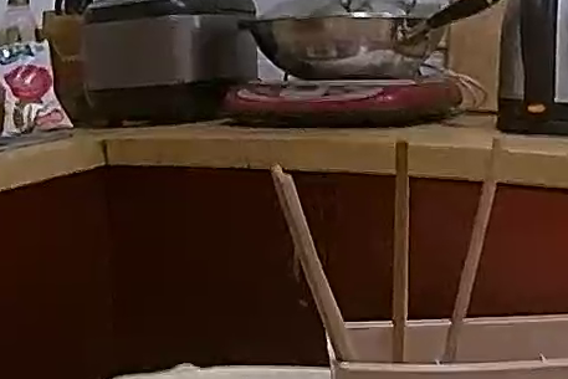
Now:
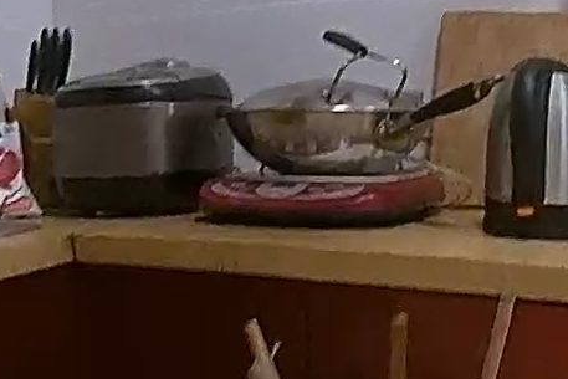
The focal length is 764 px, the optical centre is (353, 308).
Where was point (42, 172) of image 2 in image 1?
[72, 87]
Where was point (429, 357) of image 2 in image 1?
[444, 243]
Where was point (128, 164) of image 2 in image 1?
[156, 74]
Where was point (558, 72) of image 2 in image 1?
out of view
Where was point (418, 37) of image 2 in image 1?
out of view
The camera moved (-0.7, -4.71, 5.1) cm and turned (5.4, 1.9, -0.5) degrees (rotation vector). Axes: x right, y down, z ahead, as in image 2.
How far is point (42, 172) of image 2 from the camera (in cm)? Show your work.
Same point in image 1: (72, 87)
Lens distortion: too large to triangulate
Depth ≈ 121.0 cm
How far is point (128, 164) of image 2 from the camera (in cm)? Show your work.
Same point in image 1: (156, 74)
Lens distortion: too large to triangulate
Depth ≈ 111.4 cm
